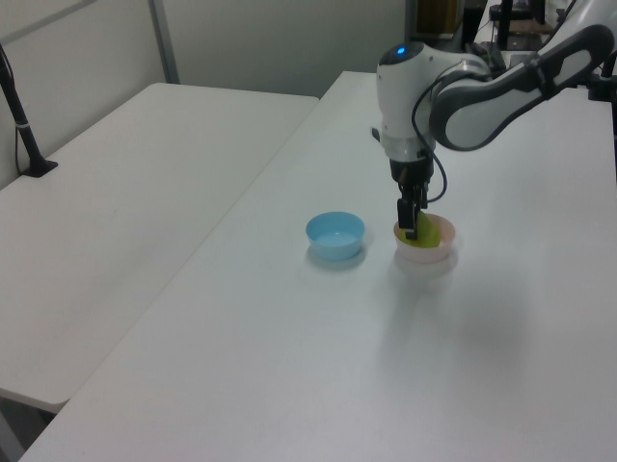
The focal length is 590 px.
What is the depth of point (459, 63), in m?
0.884
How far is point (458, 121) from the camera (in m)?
0.817
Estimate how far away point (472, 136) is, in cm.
82.6
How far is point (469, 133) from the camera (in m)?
0.823
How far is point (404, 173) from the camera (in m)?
0.994
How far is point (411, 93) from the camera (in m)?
0.890
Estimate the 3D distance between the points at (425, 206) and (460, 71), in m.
0.323
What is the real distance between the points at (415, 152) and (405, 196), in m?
0.092
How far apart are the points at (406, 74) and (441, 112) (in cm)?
8.8
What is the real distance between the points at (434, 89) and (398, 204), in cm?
20.6
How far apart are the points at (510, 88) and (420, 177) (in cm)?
24.1
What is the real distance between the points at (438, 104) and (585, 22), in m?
0.210
